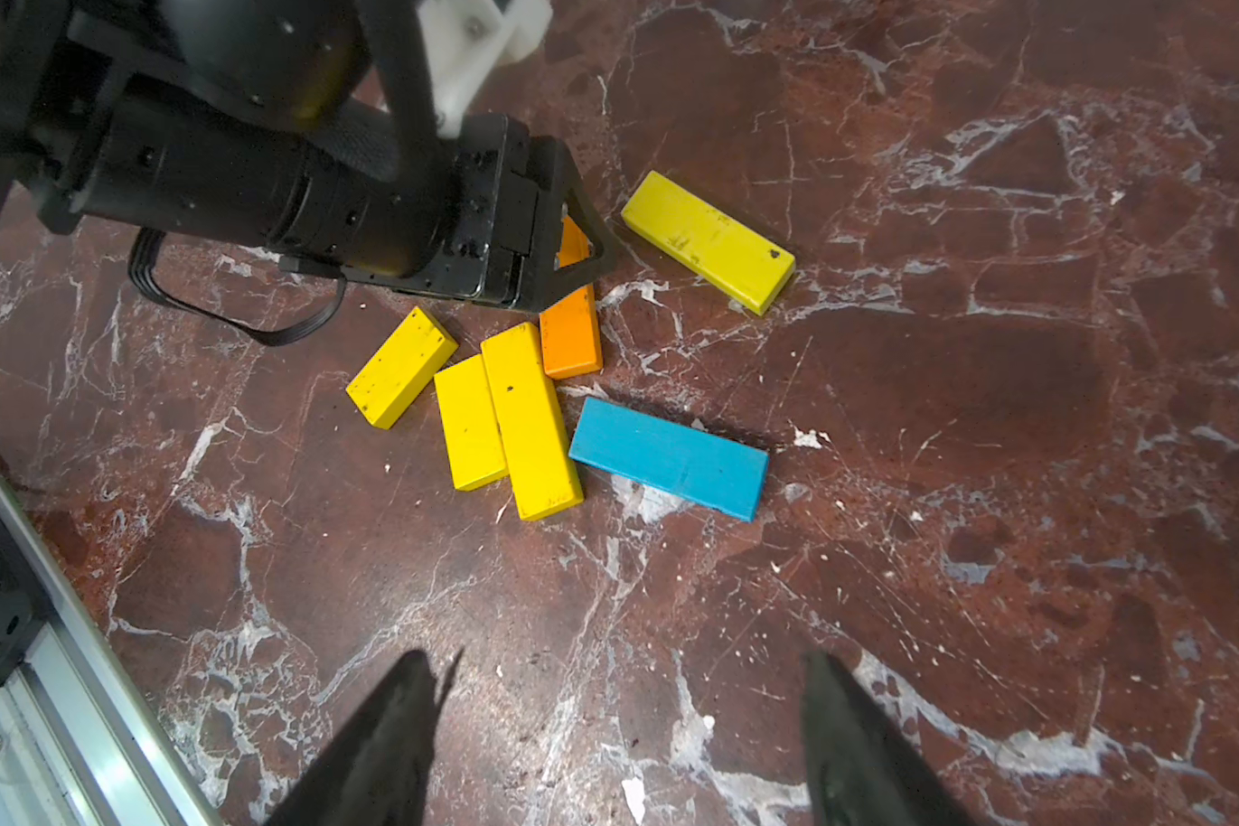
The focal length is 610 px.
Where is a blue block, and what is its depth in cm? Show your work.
Pixel: (668, 457)
Opposite edges: (576, 427), (762, 489)
Apparent size = √((762 − 576)² + (489 − 427)²) = 196 px
Real size ≈ 9.0 cm
Distance = focal length × real size ÷ apparent size = 610 × 9.0 ÷ 196 = 28.0 cm
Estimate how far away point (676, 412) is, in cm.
30.1
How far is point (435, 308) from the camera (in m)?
0.363
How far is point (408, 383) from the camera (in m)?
0.337
